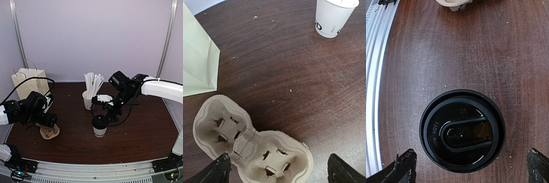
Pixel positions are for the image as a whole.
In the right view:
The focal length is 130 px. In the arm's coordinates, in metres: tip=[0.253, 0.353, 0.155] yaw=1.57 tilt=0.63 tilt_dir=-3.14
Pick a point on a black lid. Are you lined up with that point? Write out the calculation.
Black lid: at (462, 131)
Going straight down, the gripper lands at: (472, 151)
Offset right in the image ≈ -0.009 m
Offset up in the image ≈ 0.019 m
Image right, in the arm's axes = (cos(yaw), sin(yaw)) = (cos(1.57), sin(1.57)) = (0.001, 1.000)
Image up, in the arm's axes = (-sin(yaw), cos(yaw)) = (-1.000, 0.001)
Move = offset right * image right + offset up * image up = -0.009 * (0.001, 1.000) + 0.019 * (-1.000, 0.001) = (-0.019, -0.009) m
Goal = tip + move = (0.253, 0.353) + (-0.019, -0.009) = (0.234, 0.344) m
Distance to move = sqrt((-0.019)^2 + (-0.009)^2) = 0.021 m
Lined up (within 0.02 m)? 0.021 >= 0.02, so no
